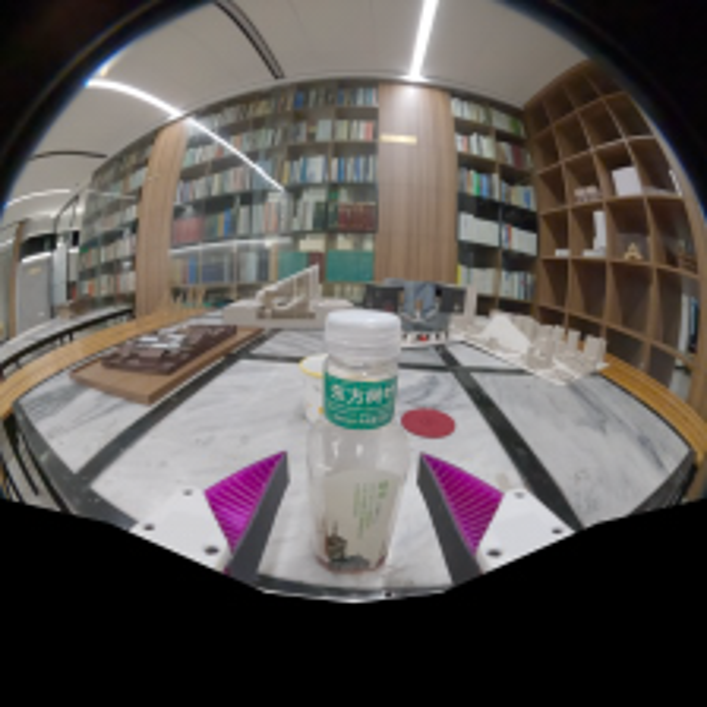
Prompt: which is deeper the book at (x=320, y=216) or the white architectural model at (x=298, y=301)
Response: The book

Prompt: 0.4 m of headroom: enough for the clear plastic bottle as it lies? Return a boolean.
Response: True

